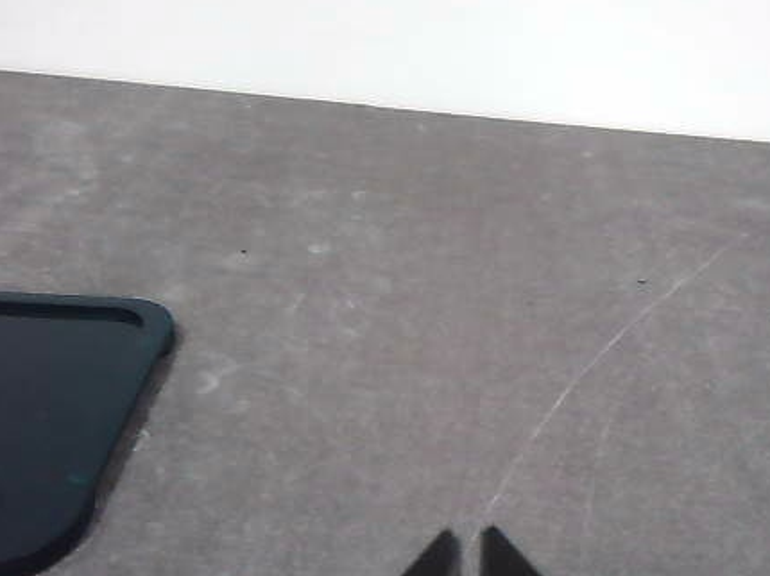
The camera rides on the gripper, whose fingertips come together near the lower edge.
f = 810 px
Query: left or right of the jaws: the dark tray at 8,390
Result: left
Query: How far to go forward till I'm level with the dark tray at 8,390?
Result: 18.8 cm
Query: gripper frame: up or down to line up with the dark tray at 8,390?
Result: down
